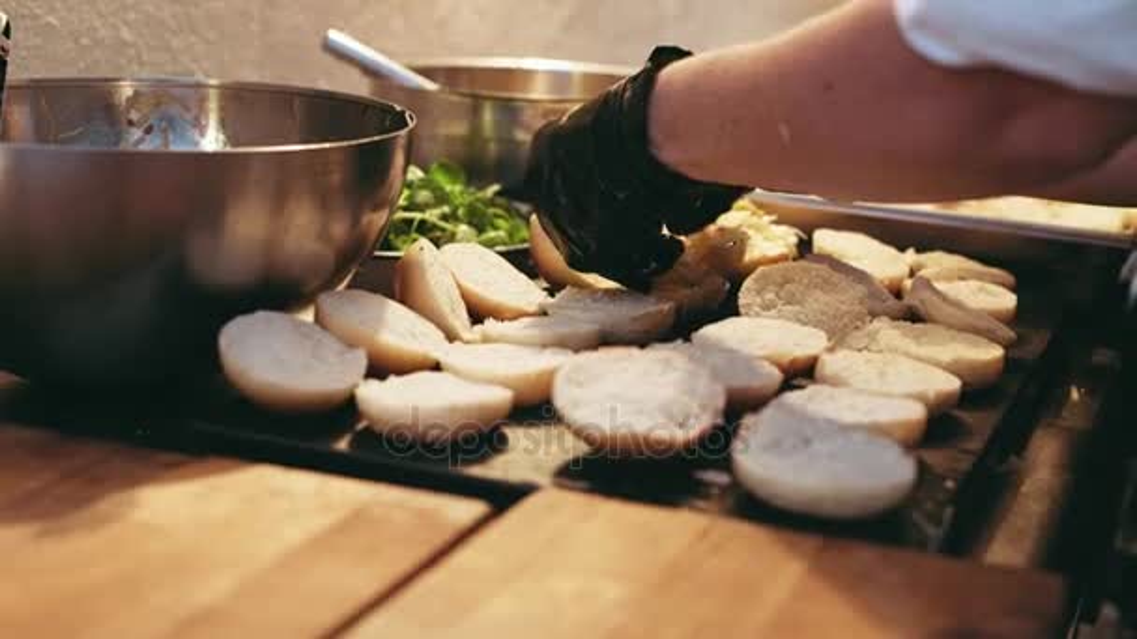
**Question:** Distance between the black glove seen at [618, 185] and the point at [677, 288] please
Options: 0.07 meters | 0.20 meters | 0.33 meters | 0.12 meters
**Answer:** 0.12 meters

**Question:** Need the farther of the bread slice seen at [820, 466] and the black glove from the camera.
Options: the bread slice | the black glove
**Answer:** the black glove

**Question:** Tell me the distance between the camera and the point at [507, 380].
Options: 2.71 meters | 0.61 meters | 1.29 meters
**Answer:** 1.29 meters

